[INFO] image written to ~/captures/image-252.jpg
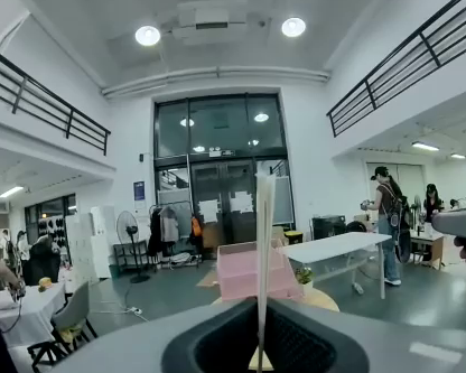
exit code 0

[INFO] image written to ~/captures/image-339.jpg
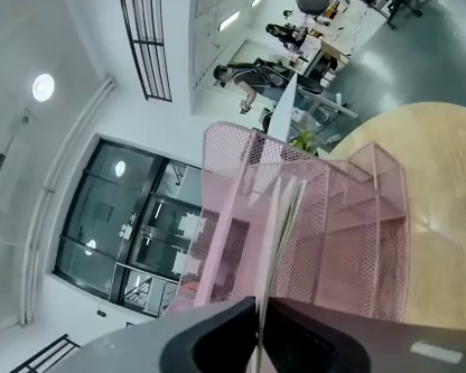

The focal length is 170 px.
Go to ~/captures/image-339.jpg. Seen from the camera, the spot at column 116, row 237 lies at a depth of 3.12 metres.
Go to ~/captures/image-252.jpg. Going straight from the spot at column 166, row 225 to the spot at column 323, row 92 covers 5.32 metres.
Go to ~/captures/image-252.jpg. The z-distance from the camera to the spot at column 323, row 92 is 4.21 metres.
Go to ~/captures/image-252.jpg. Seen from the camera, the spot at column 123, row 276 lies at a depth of 3.07 metres.
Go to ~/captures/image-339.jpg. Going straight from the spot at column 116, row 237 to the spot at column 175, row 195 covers 1.55 metres.
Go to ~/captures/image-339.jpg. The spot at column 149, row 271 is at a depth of 2.98 metres.
